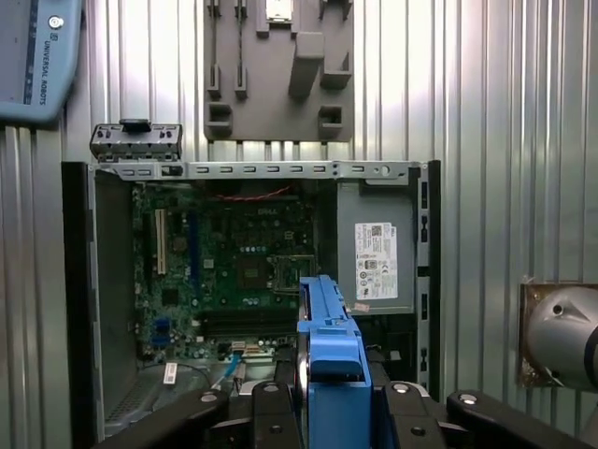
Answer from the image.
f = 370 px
Calculate the distance from the surface at (141, 34) to the disk at pixel (326, 338).
52.6 cm

Calculate the distance from the surface at (394, 35) to the surface at (363, 102).
10.8 cm

Calculate the distance from the surface at (545, 341) to the surface at (105, 351).
56.7 cm

Calculate the distance from the surface at (399, 57) to the surface at (260, 108).
21.5 cm

Say whether the disk at pixel (326, 338) is located less than 8 cm from the camera that shot this.
no

Estimate the distance between the camera and the surface at (105, 351).
36.5 cm

Does the surface at (363, 102) sit beyond the 110 cm mark from the camera?
no

